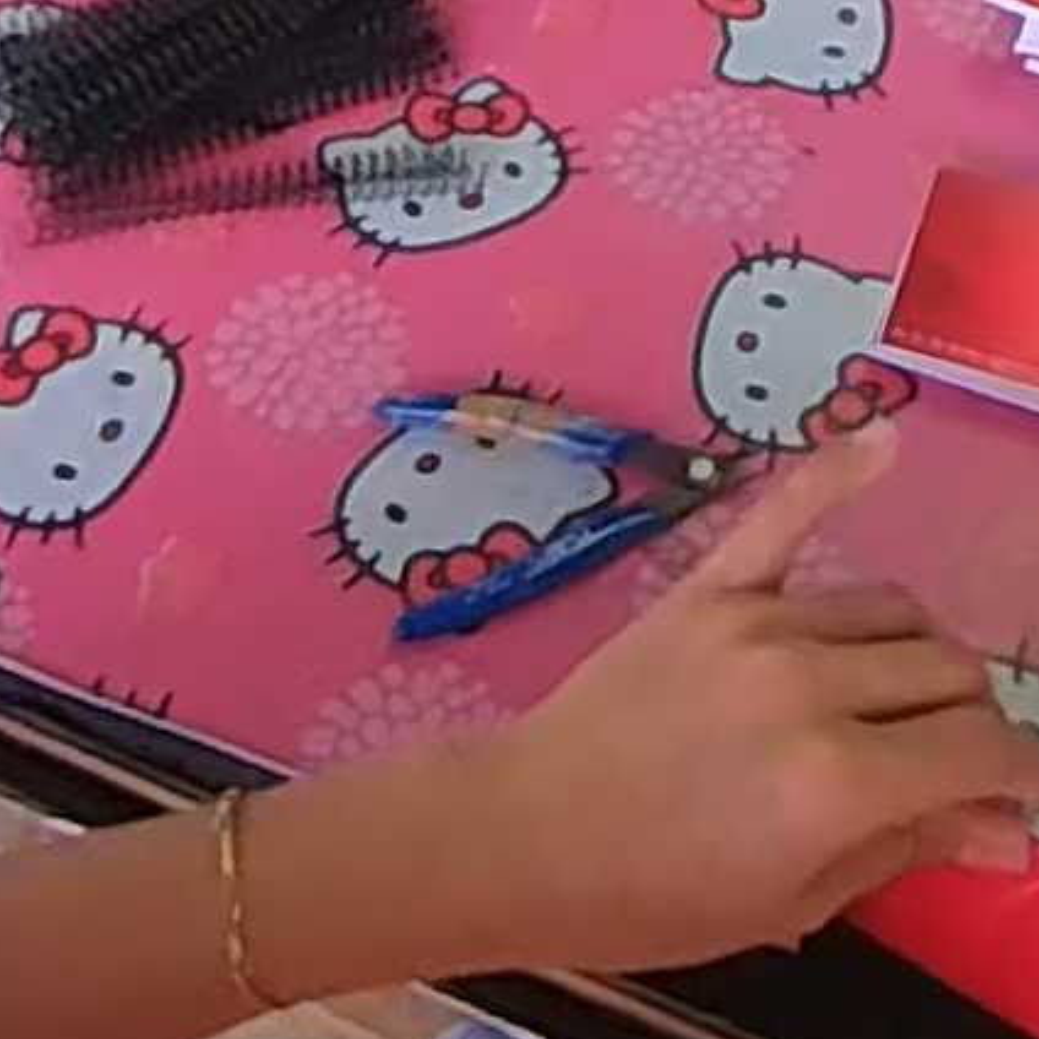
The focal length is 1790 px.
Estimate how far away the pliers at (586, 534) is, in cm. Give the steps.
Opposite edges: (396, 639), (748, 456)
Actual size across the line of sight ≈ 12.8 cm
Size in the image = √((748 - 396)² + (639 - 456)²) = 397 px
Depth = focal length · actual size / size in the image = 1790 · 12.8 / 397 = 57.7 cm
